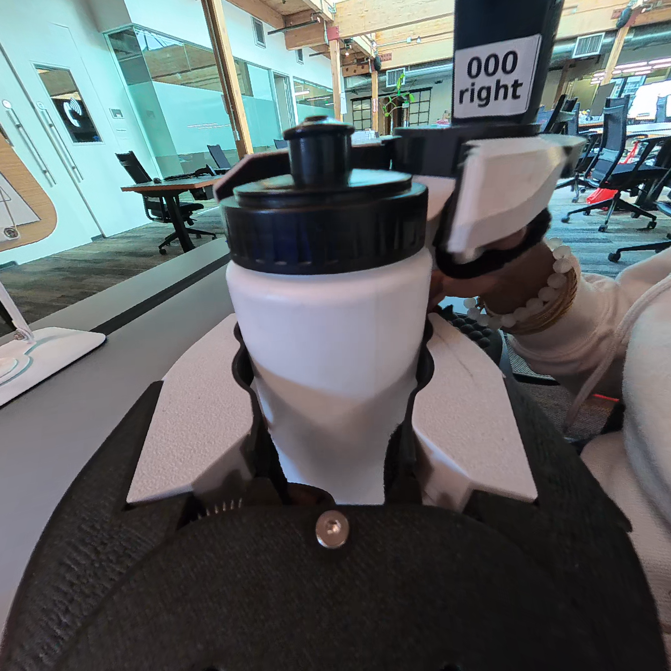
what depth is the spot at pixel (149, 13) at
3.90 meters

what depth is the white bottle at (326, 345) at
0.08 meters

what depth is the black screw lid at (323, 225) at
0.07 meters

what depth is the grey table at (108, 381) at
0.34 meters

